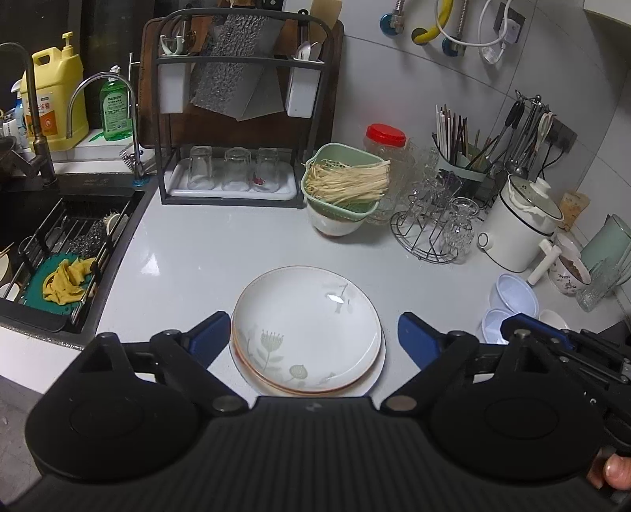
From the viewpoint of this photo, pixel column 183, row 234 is 49.4 cm away.
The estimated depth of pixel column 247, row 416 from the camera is 5.5 cm.
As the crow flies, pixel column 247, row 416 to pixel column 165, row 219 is 53.8 cm.
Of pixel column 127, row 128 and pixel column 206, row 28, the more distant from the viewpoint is pixel column 127, row 128.
